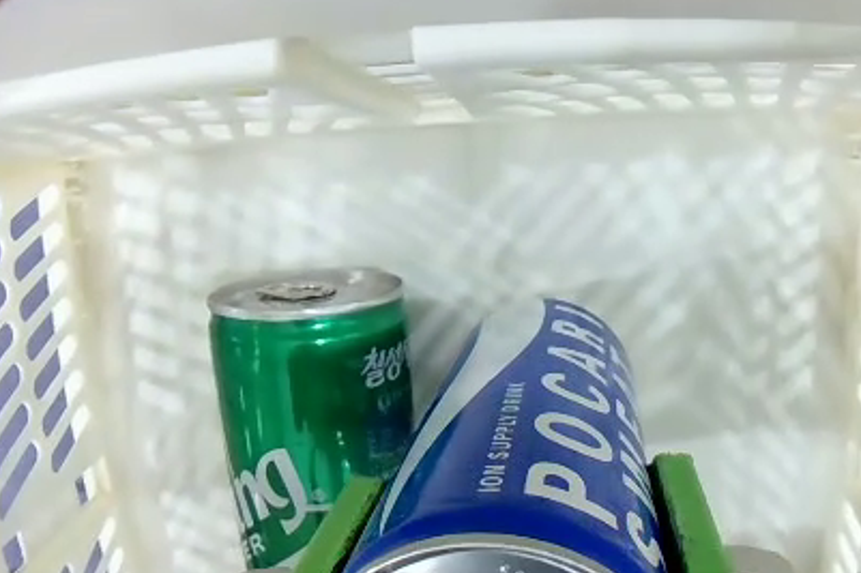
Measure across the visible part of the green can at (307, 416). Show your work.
Real size ≈ 4.8 cm
Edges: (225, 427), (410, 404)
Apparent size = √((410 - 225)² + (427 - 404)²) = 186 px
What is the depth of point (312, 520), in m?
0.185
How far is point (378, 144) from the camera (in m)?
0.214
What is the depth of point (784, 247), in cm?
22.0
